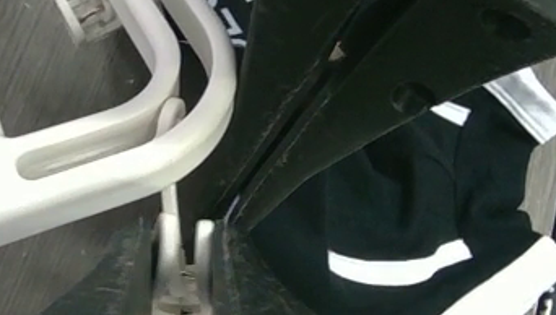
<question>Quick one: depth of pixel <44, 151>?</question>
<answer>Pixel <44, 151> sits about 13.7cm away.</answer>
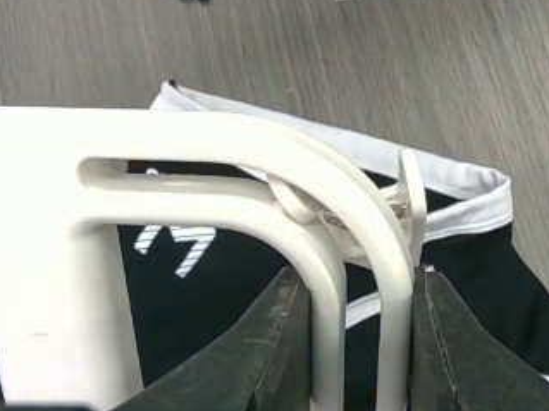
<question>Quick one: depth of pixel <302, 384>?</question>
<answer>Pixel <302, 384> sits about 12.8cm away.</answer>
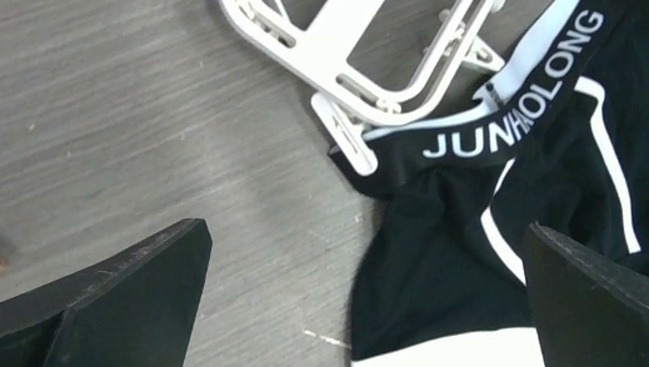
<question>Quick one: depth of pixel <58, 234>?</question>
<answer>Pixel <58, 234> sits about 29.5cm away.</answer>
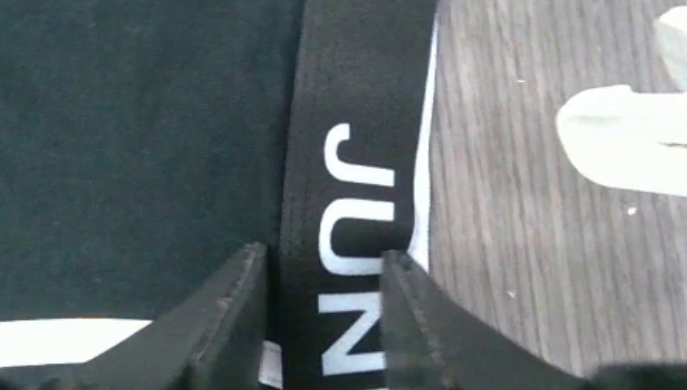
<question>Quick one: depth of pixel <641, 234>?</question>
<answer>Pixel <641, 234> sits about 15.9cm away.</answer>
